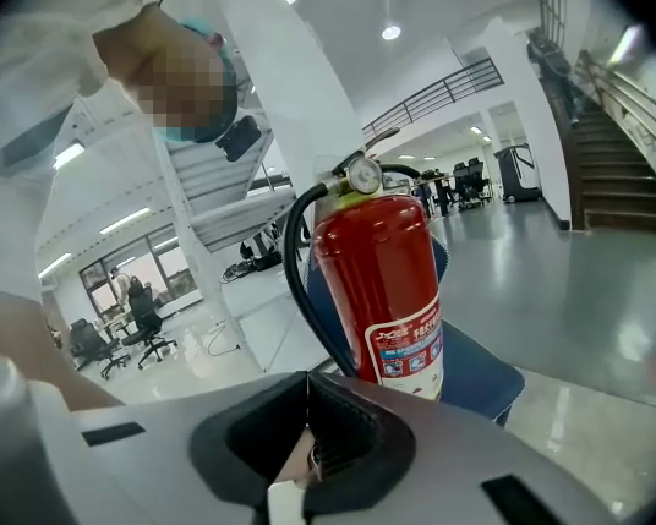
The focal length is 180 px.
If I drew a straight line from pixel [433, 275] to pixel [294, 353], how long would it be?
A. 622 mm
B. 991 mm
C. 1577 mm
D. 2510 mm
B.
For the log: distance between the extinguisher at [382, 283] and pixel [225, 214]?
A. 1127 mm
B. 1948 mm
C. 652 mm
C.
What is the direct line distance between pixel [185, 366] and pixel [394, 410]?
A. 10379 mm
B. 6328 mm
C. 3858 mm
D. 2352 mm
D.
